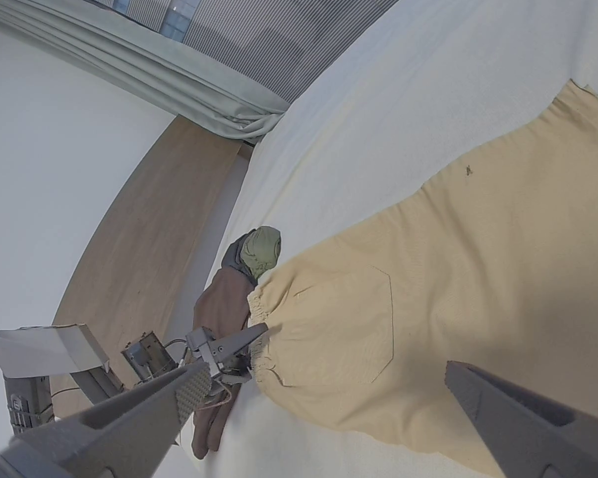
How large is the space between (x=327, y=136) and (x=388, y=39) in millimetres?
349

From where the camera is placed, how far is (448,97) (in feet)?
0.921

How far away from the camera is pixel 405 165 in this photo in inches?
12.12

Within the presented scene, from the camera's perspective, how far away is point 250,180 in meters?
1.102

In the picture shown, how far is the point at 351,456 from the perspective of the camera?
199mm

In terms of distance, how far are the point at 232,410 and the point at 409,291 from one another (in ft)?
1.382

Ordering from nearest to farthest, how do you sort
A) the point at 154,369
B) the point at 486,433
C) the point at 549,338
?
the point at 486,433, the point at 549,338, the point at 154,369

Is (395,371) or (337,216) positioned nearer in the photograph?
(395,371)

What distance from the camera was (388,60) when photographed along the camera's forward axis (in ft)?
1.604

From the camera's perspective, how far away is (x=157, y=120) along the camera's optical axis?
1.209 m

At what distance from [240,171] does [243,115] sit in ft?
0.954

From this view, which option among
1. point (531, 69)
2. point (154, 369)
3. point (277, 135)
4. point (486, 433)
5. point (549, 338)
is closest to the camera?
point (486, 433)

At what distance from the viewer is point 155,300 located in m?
0.896

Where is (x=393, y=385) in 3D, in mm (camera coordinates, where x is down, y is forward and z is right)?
(117, 179, 73)

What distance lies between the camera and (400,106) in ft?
1.220

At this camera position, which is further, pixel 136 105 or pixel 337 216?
pixel 136 105

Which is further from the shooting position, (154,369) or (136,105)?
(136,105)

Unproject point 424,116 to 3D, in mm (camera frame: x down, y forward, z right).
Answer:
(-172, 311, 171)

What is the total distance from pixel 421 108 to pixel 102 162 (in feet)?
4.152

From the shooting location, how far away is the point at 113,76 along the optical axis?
1039mm

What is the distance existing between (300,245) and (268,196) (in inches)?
13.27

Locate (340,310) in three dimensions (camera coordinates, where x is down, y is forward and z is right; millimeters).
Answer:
(78, 269, 44)

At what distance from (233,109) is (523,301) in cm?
136.6
